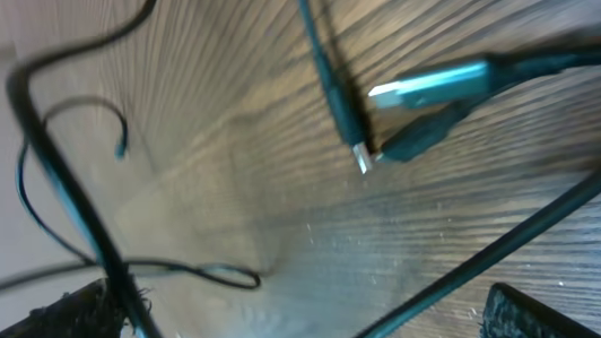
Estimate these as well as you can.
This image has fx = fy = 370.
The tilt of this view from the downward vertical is 56 degrees.
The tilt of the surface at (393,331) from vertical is 90 degrees.
